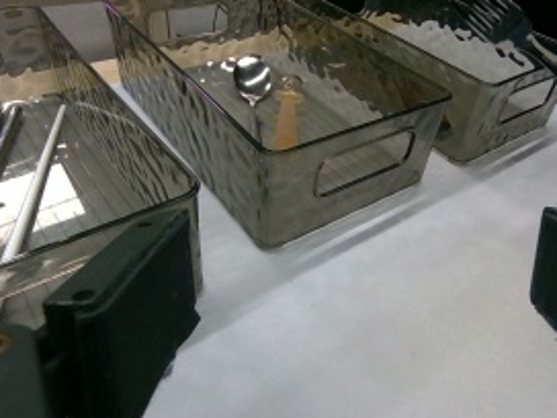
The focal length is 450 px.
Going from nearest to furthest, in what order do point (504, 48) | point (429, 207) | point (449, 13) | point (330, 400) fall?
1. point (330, 400)
2. point (429, 207)
3. point (504, 48)
4. point (449, 13)

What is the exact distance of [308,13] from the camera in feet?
1.304

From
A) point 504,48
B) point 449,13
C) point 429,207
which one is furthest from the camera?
point 449,13

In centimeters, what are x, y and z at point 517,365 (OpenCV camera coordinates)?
(12.9, 8.5, 22.7)

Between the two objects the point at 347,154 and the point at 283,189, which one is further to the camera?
the point at 347,154

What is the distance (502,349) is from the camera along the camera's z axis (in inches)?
9.24

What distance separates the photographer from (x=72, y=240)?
0.181 metres

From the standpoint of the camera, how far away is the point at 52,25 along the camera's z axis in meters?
0.334

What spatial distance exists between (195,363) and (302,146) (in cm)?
12.2

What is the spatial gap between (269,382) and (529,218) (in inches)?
9.12

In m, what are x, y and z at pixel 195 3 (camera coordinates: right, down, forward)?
(-0.077, -0.196, 0.429)

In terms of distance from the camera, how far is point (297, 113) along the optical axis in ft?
1.334

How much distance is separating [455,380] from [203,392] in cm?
12.6

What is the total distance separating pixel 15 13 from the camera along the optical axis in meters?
0.350

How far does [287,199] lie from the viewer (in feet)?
0.854

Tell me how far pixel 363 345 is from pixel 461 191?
16.7 centimetres

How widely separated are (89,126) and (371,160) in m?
0.220

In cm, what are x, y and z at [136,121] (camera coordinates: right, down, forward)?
(-7.6, -4.8, 25.2)

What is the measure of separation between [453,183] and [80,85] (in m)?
0.286

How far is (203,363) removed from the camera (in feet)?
0.741

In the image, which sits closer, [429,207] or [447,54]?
[429,207]

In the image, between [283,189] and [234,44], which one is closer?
[283,189]

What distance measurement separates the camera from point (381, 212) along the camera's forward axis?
316mm
